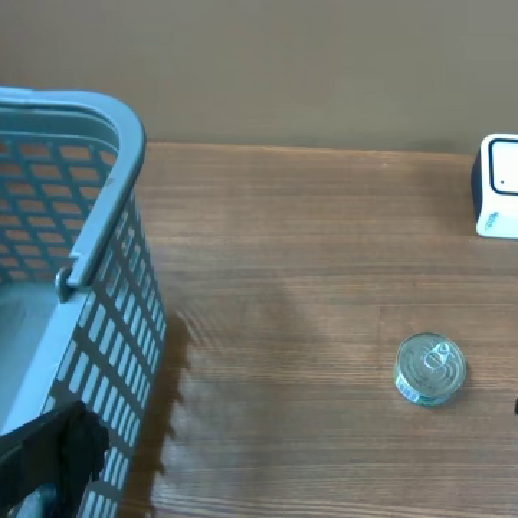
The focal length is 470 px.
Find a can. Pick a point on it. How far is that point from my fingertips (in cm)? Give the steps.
Where the fingertips would meet: pixel (325, 425), depth ≈ 9.5 cm
Can: pixel (430, 369), depth ≈ 50.1 cm
Forward = object depth - fingertip depth = 50.1 - 9.5 = 40.6 cm
Right of the fingertips ≈ 11.0 cm
Down from the fingertips ≈ 8.3 cm
Distance = √(forward² + right² + down²) = √(40.6² + 11.0² + 8.3²) = 42.9 cm
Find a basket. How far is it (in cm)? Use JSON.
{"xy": [17, 315], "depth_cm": 52.6}
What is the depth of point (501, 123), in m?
0.71
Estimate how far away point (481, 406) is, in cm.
51.1
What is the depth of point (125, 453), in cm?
41.6
